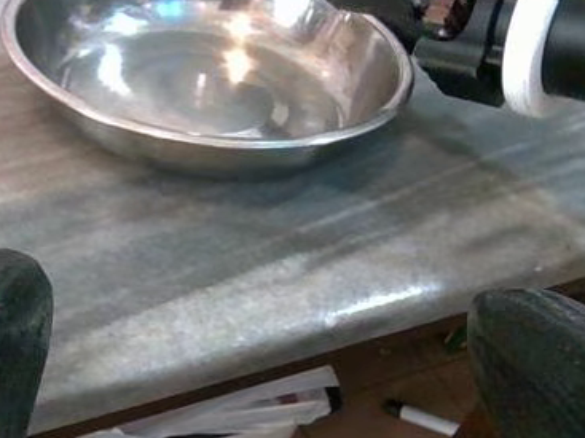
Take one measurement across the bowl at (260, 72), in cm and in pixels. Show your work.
Real size ≈ 14.0 cm
Endpoints: (0, 38), (409, 92)
Size in pixels = sqrt((409 - 0)^2 + (92 - 38)^2) = 413 px
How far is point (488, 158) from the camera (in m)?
0.23
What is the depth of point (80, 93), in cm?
23.5
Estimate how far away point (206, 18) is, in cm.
27.8
